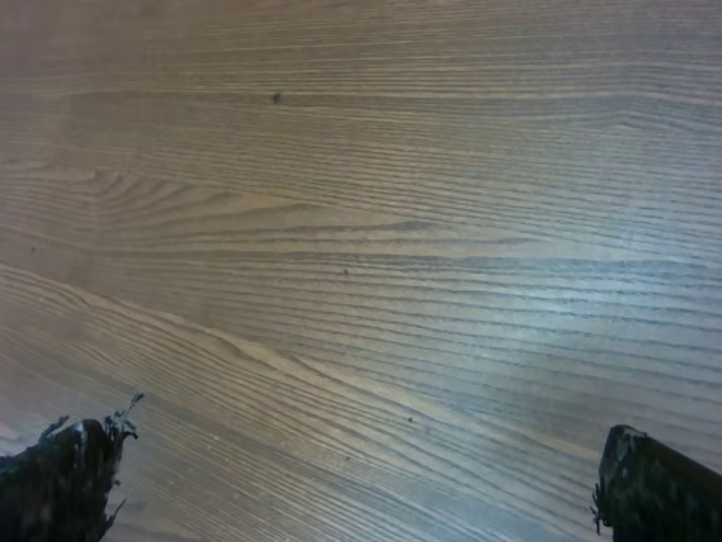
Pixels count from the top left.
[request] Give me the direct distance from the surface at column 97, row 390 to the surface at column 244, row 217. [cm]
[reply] 22.7 cm.
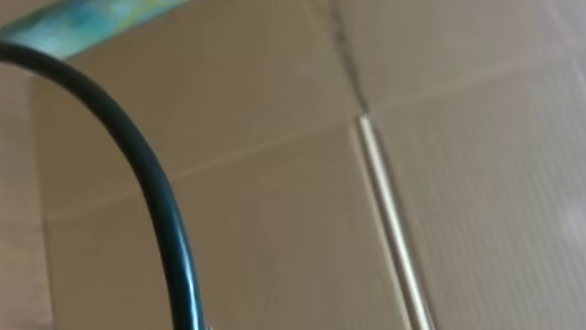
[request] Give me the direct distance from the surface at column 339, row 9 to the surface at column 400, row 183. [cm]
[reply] 19.5 cm.
